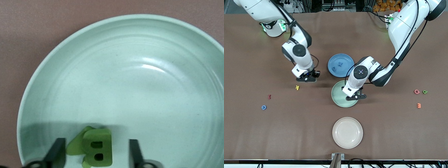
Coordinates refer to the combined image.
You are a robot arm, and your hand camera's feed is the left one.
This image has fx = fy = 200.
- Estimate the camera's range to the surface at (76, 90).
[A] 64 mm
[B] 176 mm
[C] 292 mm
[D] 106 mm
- B
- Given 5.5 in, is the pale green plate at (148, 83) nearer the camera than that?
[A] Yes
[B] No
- B
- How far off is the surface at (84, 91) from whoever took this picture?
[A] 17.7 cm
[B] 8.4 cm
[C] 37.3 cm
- A
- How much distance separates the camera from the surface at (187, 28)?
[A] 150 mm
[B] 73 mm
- A
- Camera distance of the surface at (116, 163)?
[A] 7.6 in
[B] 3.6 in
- A
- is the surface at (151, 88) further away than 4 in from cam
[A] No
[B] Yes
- B
